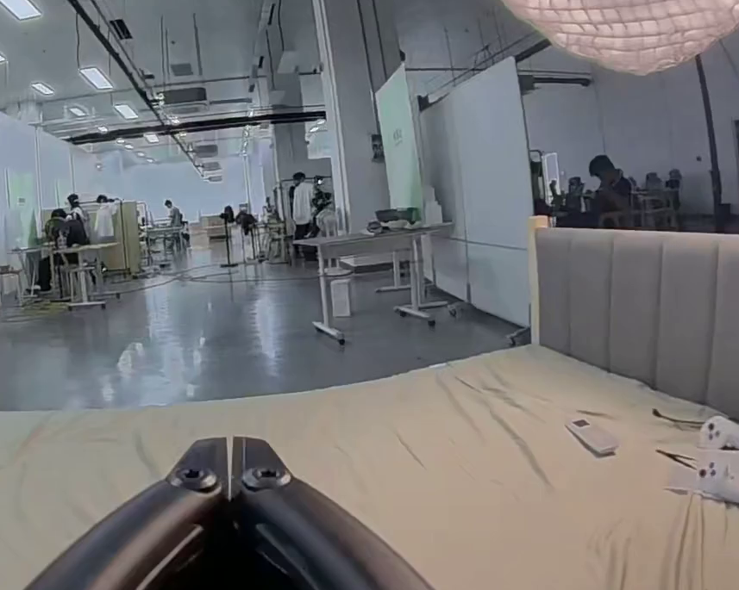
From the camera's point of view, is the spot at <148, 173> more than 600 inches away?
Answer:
no
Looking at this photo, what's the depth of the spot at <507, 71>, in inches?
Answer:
Roughly 115.6 inches from the viewpoint.
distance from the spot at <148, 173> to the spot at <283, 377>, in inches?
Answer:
I'd say 213.1 inches.
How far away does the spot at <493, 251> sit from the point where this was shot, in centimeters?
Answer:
Roughly 361.2 centimeters from the viewpoint.
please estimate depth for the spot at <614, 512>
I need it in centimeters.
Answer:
Maybe 67.7 centimeters.
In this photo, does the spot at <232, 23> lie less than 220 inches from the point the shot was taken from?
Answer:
no
